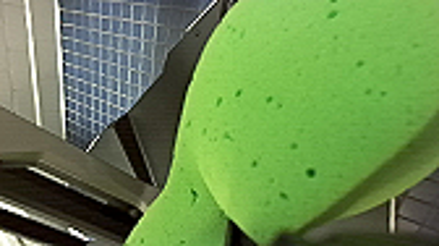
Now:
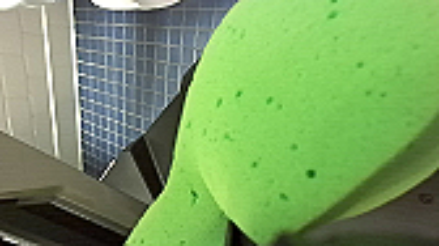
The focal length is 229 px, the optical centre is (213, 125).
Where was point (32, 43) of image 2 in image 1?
[12, 16]
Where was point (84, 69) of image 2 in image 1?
[69, 46]
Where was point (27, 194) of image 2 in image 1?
[10, 161]
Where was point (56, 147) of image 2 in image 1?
[39, 126]
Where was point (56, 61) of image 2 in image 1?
[38, 37]
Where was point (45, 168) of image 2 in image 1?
[28, 137]
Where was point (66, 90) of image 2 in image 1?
[49, 67]
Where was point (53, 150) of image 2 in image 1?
[36, 129]
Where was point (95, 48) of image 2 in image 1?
[80, 25]
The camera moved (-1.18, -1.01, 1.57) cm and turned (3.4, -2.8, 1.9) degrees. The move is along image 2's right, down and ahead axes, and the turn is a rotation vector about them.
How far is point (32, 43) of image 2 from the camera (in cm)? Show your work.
Match in image 1: (12, 16)
Lens distortion: small
With the camera's turn undone = (12, 16) rotated by (-3.4, 2.8, -1.9) degrees = (33, 42)
Shift in x = 33 - 32 = 1 px, too small to triangulate
Depth by eye: about 85.1 cm
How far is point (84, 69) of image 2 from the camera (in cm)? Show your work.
Match in image 1: (69, 46)
Lens distortion: small
With the camera's turn undone = (69, 46) rotated by (-3.4, 2.8, -1.9) degrees = (84, 67)
Shift in y = 67 - 69 = -2 px, too small to triangulate
Depth by eye: about 96.3 cm
